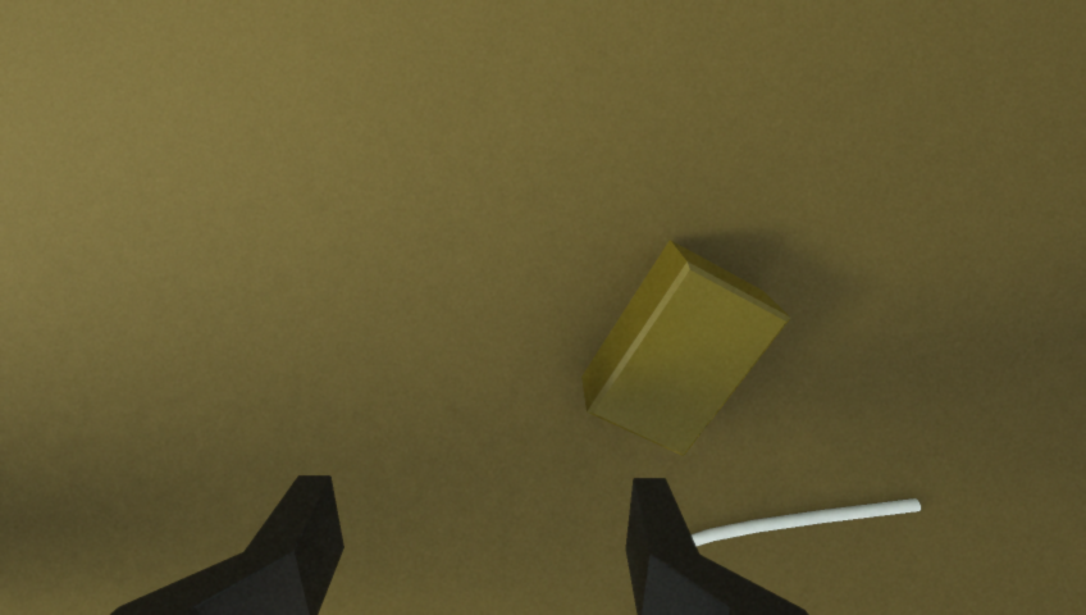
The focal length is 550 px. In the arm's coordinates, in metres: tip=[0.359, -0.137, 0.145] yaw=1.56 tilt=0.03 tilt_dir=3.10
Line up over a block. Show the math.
Block: at (680, 349)
Where the gripper would land: (500, 381)
Gap right in the picture ≈ 0.047 m
Gap up in the picture ≈ 0.023 m
Picture right, in the arm's axes = (cos(yaw), sin(yaw)) = (cos(1.56), sin(1.56)) = (0.011, 1.000)
Picture up, in the arm's axes = (-sin(yaw), cos(yaw)) = (-1.000, 0.011)
Move = gap right × picture right + gap up × picture up = 0.047 × (0.011, 1.000) + 0.023 × (-1.000, 0.011) = (-0.022, 0.047) m
New position = tip + move = (0.359, -0.137) + (-0.022, 0.047) = (0.337, -0.090) m
Length of the move = √((-0.022)² + 0.047²) = 0.052 m
Lined up before moving (within 0.02 m)? 0.052 ≥ 0.02, so no
